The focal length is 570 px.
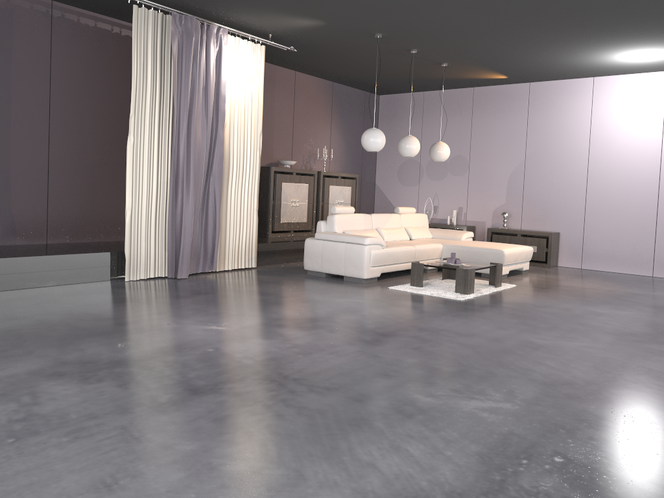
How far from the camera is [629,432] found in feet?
8.46

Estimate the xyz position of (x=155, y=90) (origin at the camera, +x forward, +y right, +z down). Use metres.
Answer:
(6.12, -1.88, -1.39)

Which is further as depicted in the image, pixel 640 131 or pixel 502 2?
pixel 640 131

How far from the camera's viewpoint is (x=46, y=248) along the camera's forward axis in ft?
19.8

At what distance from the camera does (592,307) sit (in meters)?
5.73

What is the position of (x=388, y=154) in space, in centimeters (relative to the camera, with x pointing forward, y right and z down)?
(1129, 110, -131)

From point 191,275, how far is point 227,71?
96.5 inches

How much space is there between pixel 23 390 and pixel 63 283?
3.08 meters

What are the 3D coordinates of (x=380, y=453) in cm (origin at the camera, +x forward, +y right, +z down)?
(226, 19, 92)

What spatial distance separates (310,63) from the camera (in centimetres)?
885

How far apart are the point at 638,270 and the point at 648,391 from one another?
6096mm

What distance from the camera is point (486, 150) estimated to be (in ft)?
32.9

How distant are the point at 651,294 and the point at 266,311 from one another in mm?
4686

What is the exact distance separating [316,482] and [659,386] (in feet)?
7.50

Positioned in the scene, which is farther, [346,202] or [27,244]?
[346,202]

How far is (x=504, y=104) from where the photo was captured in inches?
387

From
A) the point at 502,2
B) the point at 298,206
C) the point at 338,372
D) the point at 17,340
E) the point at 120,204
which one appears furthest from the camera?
the point at 298,206

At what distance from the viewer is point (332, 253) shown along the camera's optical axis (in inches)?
267

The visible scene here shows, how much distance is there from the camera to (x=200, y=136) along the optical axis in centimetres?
643

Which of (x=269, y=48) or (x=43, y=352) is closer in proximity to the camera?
(x=43, y=352)

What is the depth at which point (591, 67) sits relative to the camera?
828 cm

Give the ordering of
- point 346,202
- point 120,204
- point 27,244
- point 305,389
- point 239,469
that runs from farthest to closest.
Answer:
point 346,202 → point 120,204 → point 27,244 → point 305,389 → point 239,469

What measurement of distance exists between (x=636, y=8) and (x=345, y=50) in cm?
363
